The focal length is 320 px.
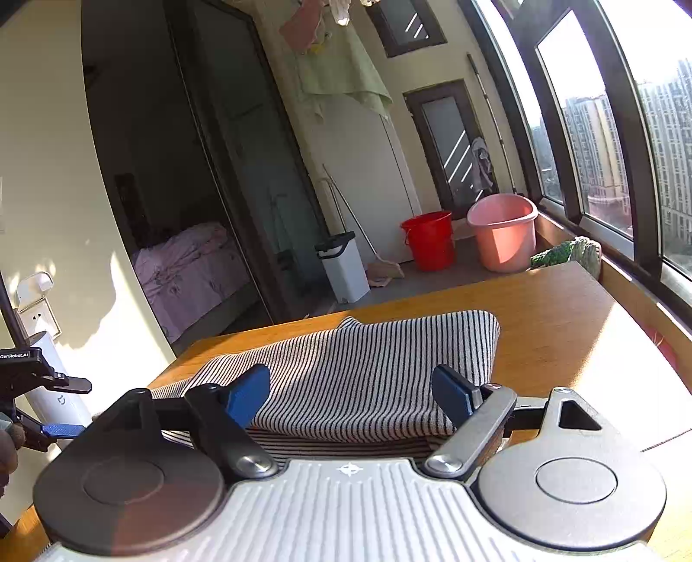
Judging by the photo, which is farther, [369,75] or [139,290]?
[369,75]

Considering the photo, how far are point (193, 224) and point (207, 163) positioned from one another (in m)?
0.491

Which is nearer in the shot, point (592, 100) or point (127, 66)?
point (592, 100)

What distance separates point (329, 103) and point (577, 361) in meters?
2.275

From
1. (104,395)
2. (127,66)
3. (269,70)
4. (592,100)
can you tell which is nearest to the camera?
(104,395)

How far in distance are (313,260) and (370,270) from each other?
443 mm

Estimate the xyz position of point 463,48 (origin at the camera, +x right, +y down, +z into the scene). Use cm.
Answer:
(75.7, -168.3, 161.7)

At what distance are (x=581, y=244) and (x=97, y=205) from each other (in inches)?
66.69

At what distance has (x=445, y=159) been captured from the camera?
2039mm

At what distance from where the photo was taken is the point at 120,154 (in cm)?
127.3

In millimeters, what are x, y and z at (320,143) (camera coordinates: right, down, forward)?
(-227, -1078, 2113)

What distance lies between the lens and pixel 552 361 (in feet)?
0.642

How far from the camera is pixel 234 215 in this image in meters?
1.513

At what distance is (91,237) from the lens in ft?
2.222

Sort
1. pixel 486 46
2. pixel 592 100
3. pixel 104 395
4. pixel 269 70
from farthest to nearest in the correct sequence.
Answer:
pixel 269 70
pixel 486 46
pixel 592 100
pixel 104 395

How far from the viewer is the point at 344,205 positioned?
213.5cm

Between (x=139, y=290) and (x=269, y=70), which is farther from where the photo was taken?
(x=269, y=70)

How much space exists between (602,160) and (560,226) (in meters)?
0.531

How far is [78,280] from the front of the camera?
2.044ft

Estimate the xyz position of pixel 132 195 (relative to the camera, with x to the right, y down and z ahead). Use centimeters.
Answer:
(-118.2, -53.3, 137.4)

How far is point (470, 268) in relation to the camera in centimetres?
185.2

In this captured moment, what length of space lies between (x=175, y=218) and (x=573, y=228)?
2.154m

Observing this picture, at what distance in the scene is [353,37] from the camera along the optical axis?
1487 mm
